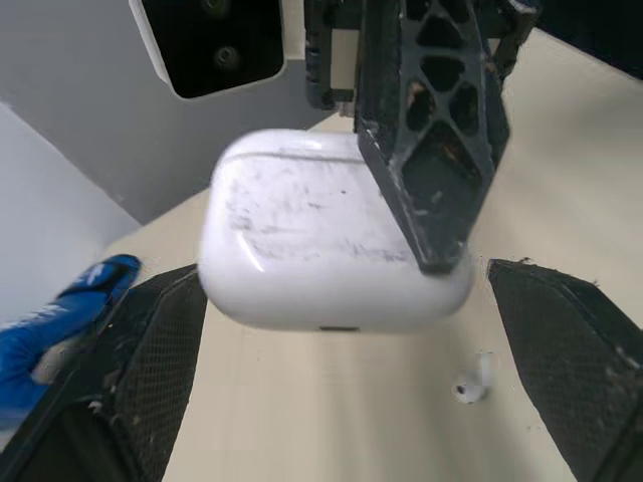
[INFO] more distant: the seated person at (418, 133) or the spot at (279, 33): Not visible
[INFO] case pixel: (332, 256)
